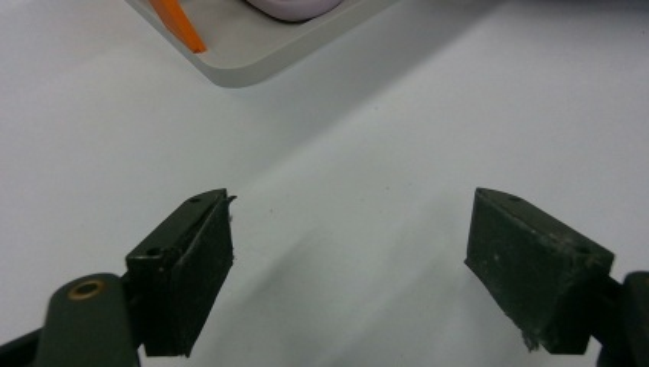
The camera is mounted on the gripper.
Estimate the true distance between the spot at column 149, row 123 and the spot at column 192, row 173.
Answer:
About 0.046 m, straight-line.
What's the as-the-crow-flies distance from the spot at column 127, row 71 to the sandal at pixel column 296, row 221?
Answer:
The camera can't see the sandal from here.
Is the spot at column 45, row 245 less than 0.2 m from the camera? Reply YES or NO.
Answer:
YES
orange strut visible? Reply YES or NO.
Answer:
YES
